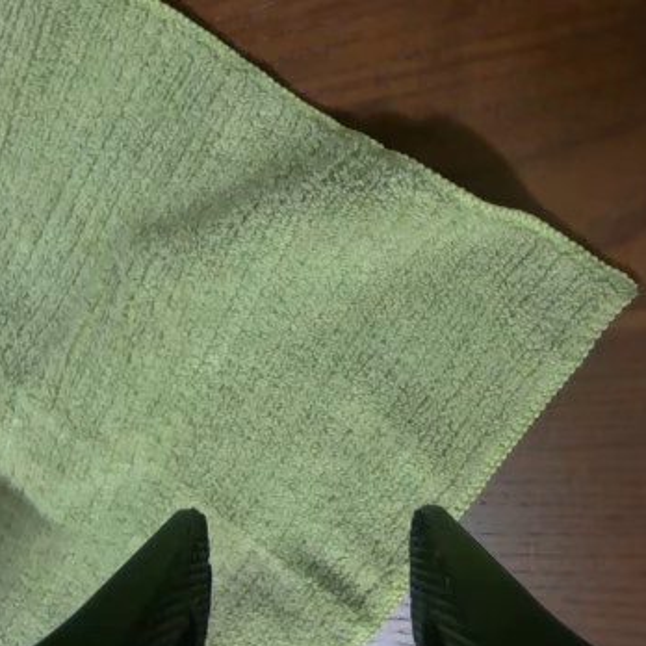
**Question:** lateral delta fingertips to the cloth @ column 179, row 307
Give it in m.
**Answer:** 0.046 metres left

